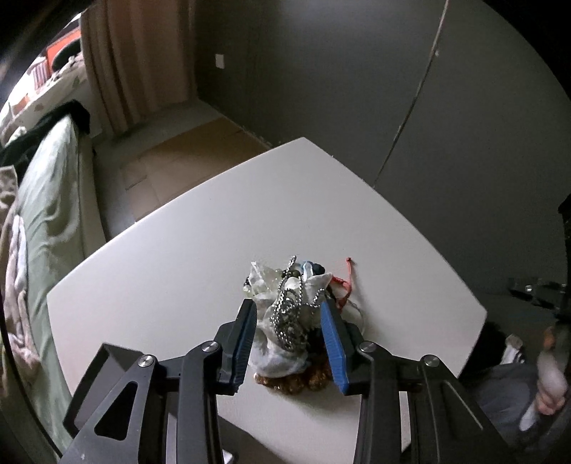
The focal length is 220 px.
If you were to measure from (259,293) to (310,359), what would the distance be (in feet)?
0.205

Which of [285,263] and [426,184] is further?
[426,184]

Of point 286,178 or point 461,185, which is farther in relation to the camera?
point 461,185

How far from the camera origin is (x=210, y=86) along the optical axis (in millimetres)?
1042

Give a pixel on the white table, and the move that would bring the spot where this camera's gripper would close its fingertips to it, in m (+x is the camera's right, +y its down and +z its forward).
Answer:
[214,232], offset (-0.073, -0.050, 0.085)

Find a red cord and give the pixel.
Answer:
[348, 282]

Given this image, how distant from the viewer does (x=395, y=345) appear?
171 mm

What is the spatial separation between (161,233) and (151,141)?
46.04 inches

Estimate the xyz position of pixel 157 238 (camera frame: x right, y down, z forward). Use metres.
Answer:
(-0.138, -0.010, 0.206)

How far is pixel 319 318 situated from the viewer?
0.495 ft

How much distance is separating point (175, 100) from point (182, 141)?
49.4 cm

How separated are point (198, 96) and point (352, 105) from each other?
1298 millimetres

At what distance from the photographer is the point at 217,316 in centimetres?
17.6

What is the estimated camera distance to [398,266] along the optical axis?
8.30 inches

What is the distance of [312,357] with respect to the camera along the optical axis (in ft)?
0.480

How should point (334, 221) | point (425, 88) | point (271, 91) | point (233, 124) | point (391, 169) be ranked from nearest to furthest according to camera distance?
1. point (334, 221)
2. point (425, 88)
3. point (391, 169)
4. point (271, 91)
5. point (233, 124)

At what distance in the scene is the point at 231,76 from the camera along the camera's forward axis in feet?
2.785

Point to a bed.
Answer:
[46,200]

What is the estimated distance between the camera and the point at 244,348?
0.277ft

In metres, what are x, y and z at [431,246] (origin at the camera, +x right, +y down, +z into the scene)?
(0.174, -0.002, 0.224)
